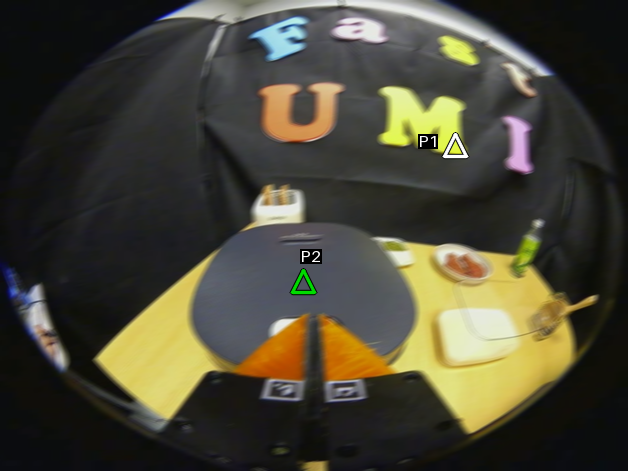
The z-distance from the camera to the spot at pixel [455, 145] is 59.0 cm.
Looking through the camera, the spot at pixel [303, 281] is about 18.8 cm away.
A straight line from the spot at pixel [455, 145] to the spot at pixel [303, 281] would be 81.3 cm long.
